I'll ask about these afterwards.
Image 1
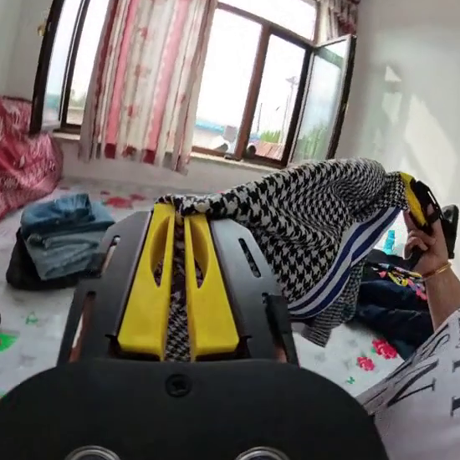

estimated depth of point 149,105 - 1.83 metres.
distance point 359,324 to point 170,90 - 2.26 metres.
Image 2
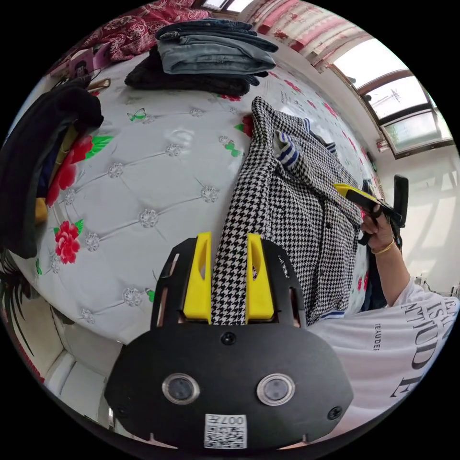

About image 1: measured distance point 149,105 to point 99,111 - 0.48 metres.
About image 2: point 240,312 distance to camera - 0.21 metres.
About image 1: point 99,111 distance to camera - 1.69 metres.
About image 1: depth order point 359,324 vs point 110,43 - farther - Point 110,43.
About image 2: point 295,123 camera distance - 0.32 metres.
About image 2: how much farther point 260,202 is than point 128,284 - 0.07 metres.
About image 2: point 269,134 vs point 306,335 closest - Point 306,335.
